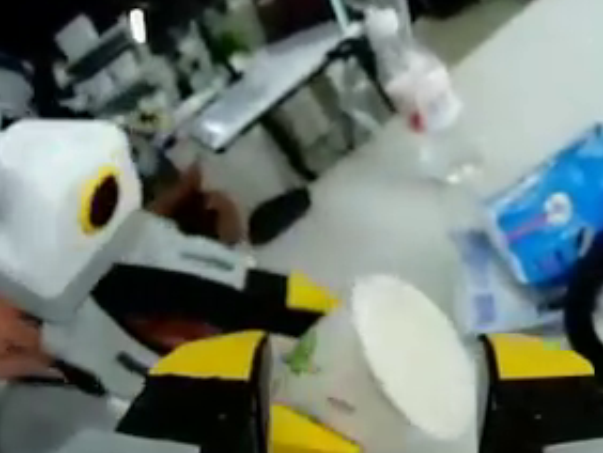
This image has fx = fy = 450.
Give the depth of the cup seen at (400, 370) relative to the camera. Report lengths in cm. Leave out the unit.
15.7

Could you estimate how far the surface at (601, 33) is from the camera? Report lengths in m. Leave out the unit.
0.449

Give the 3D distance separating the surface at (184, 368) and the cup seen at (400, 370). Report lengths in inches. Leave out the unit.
3.4

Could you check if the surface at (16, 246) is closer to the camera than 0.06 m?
no

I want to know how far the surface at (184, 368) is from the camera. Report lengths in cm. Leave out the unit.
9.7

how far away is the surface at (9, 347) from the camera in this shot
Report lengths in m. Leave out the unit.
0.177

